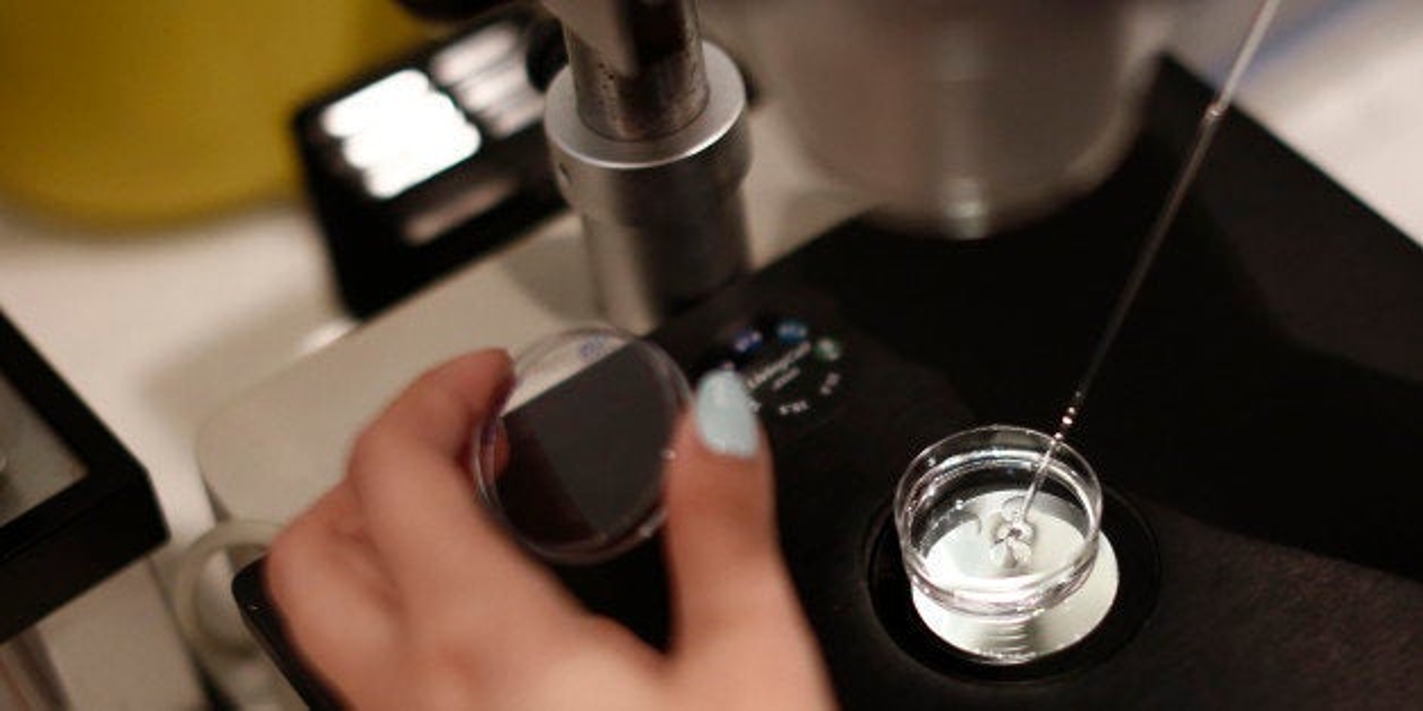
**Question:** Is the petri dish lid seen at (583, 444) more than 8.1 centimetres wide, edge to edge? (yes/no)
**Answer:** no

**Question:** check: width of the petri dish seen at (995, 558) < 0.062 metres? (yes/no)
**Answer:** yes

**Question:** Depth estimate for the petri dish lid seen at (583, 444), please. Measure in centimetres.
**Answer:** I'd estimate 48.2 centimetres.

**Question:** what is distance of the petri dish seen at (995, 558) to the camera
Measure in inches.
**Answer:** 18.0 inches from the camera.

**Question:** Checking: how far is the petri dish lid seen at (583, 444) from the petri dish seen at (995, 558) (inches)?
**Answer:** It's about 3.0 inches.

